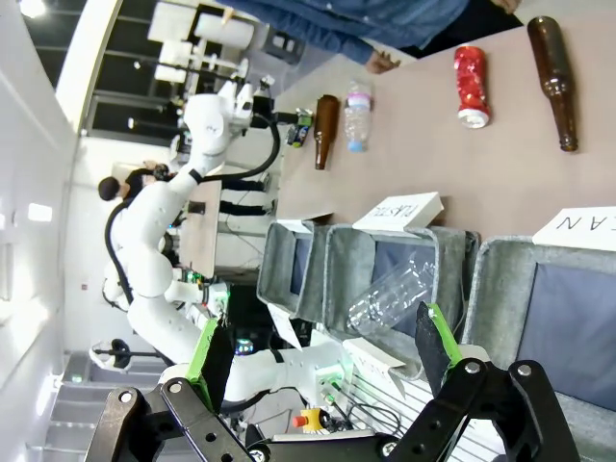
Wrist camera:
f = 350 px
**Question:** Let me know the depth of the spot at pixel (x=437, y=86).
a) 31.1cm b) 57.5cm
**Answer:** b)

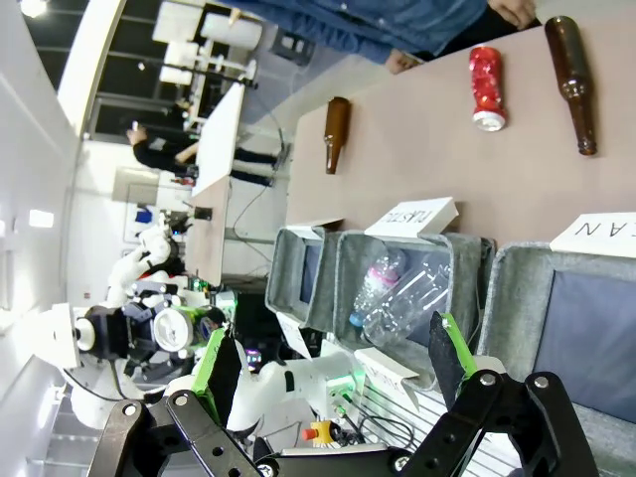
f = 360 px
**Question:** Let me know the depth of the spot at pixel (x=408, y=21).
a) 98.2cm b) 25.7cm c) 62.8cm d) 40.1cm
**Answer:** c)

